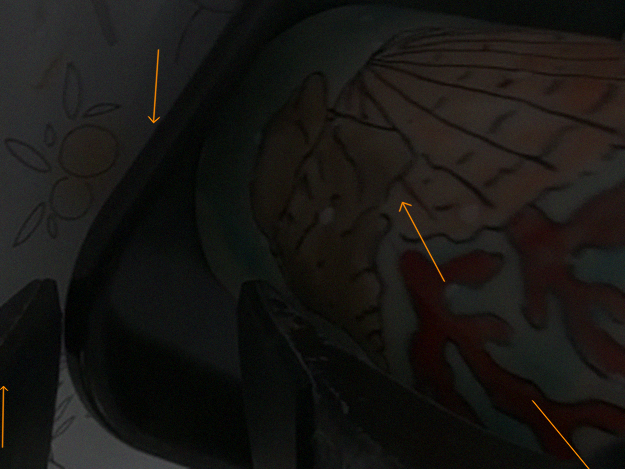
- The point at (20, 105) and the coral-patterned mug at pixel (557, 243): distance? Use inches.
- I'd say 3.6 in.
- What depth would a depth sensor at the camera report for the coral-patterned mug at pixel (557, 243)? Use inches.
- 4.3 in.
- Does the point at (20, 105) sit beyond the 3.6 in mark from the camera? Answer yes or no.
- Yes.
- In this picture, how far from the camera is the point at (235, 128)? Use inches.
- About 6.2 in from the camera.
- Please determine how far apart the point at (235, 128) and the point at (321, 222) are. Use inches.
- Just about 1.3 in.
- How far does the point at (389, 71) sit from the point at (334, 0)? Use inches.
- About 1.6 in apart.
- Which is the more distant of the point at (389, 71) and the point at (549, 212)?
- The point at (389, 71) is more distant.
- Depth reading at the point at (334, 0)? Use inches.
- I'd say 7.0 in.
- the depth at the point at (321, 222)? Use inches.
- The point at (321, 222) sits about 5.3 in away.
